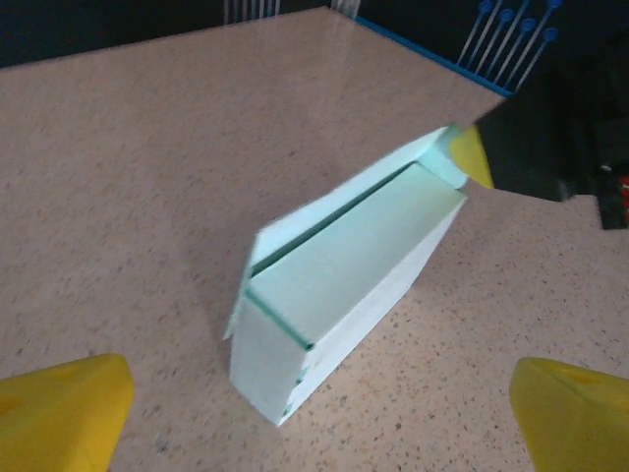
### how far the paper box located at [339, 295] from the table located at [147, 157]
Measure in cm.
27.0 cm

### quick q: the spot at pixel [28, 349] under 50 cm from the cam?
Yes

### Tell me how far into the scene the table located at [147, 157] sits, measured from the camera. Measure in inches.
Close to 14.0 in.

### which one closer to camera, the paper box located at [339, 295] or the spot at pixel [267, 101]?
The nearer one is the paper box located at [339, 295].

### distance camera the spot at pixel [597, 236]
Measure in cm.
Around 40.6 cm.

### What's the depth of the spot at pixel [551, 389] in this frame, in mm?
Roughly 78 mm from the viewpoint.

